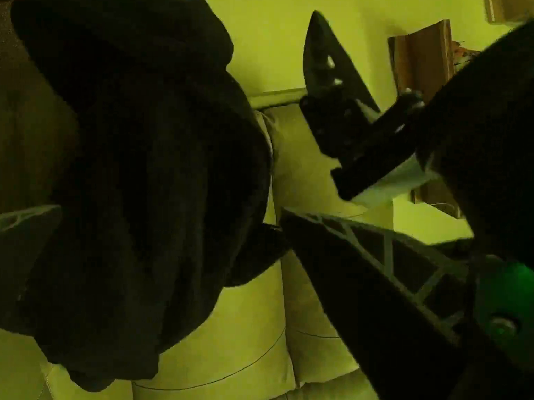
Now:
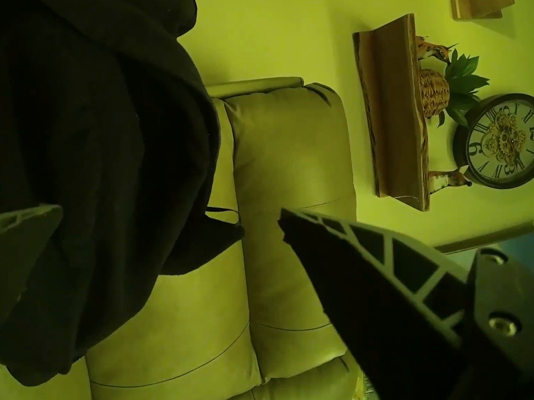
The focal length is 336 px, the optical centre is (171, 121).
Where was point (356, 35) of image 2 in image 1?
[392, 40]
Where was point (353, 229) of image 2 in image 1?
on the gripper
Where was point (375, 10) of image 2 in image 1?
[410, 14]
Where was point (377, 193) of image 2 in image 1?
[413, 200]
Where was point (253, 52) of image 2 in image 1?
[287, 58]
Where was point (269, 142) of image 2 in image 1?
[307, 154]
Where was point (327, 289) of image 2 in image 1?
on the gripper
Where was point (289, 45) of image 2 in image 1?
hidden
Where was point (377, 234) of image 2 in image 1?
on the gripper
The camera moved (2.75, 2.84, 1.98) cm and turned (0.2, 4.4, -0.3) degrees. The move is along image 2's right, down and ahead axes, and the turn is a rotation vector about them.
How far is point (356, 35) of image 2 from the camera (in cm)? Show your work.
In image 1: (392, 40)
Lens distortion: too large to triangulate
Estimated depth ~ 116.4 cm
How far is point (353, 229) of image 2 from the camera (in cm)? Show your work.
In image 1: it moves with the camera, so can't triangulate
Estimated depth ~ 8.7 cm
